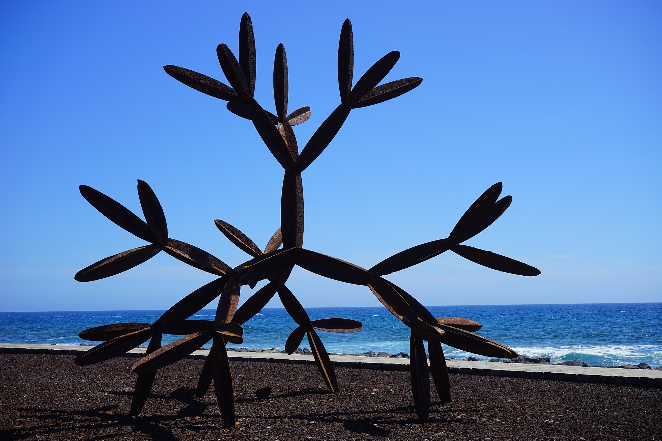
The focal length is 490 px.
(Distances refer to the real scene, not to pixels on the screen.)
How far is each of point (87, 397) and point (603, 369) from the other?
26.9 ft

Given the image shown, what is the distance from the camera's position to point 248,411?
529 cm

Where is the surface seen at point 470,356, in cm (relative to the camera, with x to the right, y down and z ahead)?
(452, 443, 1579)

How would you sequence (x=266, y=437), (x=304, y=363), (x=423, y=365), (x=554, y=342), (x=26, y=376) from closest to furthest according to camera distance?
1. (x=266, y=437)
2. (x=423, y=365)
3. (x=26, y=376)
4. (x=304, y=363)
5. (x=554, y=342)

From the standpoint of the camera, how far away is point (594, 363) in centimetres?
1719

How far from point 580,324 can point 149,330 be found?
44353 mm

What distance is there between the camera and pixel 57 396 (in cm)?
609

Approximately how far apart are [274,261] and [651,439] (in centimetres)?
385

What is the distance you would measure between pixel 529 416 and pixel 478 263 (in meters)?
1.65

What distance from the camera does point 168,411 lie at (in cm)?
520

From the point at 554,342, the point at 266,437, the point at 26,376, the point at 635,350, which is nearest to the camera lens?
the point at 266,437

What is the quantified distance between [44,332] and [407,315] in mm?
38816

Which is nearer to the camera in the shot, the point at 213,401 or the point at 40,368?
the point at 213,401

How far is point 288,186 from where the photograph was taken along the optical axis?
219 inches

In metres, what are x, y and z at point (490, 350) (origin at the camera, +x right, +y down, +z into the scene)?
(1.60, 1.30, 4.86)

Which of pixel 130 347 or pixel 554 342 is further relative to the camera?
pixel 554 342

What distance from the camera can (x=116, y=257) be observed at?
4.66m

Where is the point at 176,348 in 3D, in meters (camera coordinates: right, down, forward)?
(-1.27, 1.06, 3.99)

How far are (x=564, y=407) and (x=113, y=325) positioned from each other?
4.95m

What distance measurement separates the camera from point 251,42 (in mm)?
5238

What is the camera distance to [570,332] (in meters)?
32.8

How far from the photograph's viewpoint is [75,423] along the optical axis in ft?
15.2

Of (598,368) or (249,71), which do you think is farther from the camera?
(598,368)
